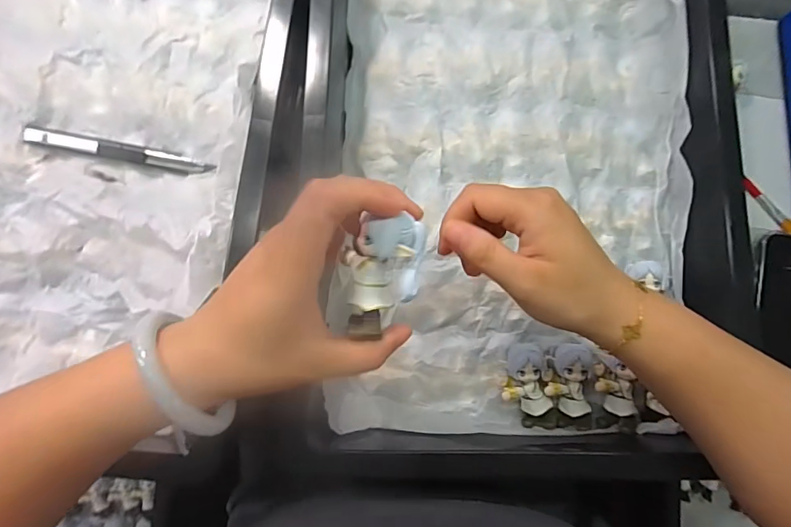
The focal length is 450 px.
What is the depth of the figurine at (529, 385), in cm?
33.1
